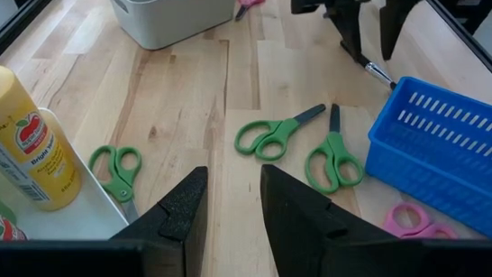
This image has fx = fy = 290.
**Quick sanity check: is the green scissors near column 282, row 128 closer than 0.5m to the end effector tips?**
Yes.

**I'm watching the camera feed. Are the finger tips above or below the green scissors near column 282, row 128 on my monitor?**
Below.

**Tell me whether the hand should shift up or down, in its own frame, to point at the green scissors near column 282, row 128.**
Down.

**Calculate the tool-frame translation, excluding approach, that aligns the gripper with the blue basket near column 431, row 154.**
0.230m right / 0.080m down.

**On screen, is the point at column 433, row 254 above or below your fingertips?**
Below.

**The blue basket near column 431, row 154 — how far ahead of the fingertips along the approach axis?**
Approx. 0.186m.

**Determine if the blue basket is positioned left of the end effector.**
No.

